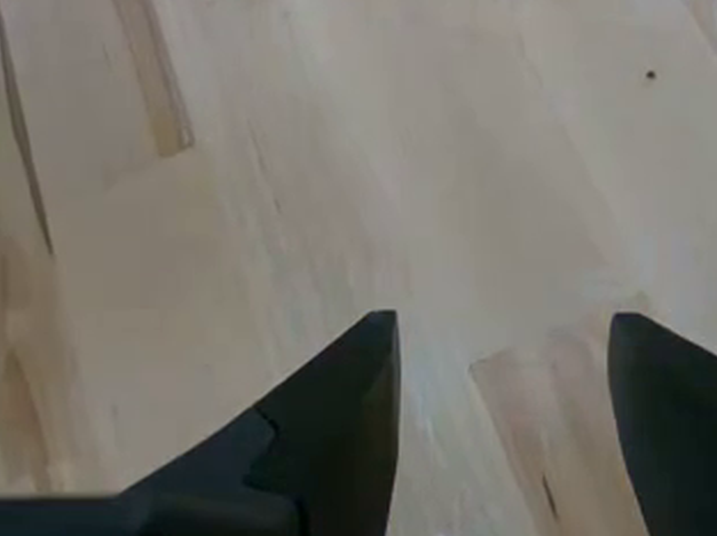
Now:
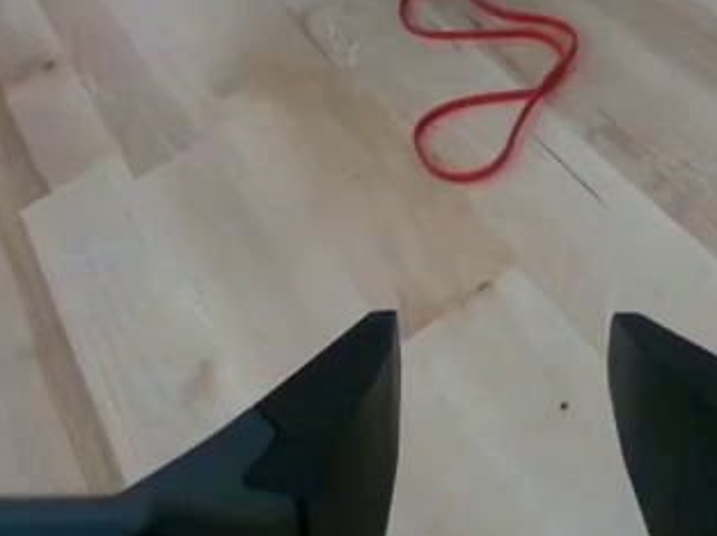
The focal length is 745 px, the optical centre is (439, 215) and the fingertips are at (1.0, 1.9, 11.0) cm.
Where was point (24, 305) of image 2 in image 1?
out of view
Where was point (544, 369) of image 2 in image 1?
[639, 35]
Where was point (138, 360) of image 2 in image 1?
out of view
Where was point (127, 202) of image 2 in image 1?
out of view
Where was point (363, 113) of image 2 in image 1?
out of view
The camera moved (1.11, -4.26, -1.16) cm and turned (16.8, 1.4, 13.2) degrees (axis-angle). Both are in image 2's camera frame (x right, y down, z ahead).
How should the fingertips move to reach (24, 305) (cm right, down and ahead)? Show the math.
Same point in image 1: out of view, so can't triangulate
Depth by eye ≈ 25.7 cm
Right of the camera ≈ -14.5 cm
Down from the camera ≈ 3.1 cm
Offset = (right, down, depth) - fingertips = (-14.5, 3.1, 25.7) - (1.0, 1.9, 11.0) = (-15.5, 1.2, 14.7) cm
Would closing now pinch that exact spot? no
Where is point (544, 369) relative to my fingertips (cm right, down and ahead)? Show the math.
Same point in image 1: (639, 35)
Lens distortion: small
Without the rotation = (639, 35) rotated by (-16.8, -1.4, -13.2) degrees = (593, 218)
Disparity in y = 218 - 369 = -151 px
Pixels from centre = 218 - 215 = 3 px
Depth = (focal length * move down - pixels from centre * move ahead) / disparity = (745 * (-4.26) - 3 * (-1.16)) / (-151) = (-3173.7 - (-3.48)) / (-151) = -3170.22 / (-151) = 21.0 cm
Right of the camera = (x - centre x) * depth / focal length = (544 - 439) * 21.0 / 745 = 3.0 cm
Down from the camera = (y - centre y) * depth / focal length = (369 - 215) * 21.0 / 745 = 4.3 cm
Offset = (right, down, depth) - fingertips = (3.0, 4.3, 21.0) - (1.0, 1.9, 11.0) = (2.0, 2.4, 10.0) cm
Would closing now pinch that exact spot? no
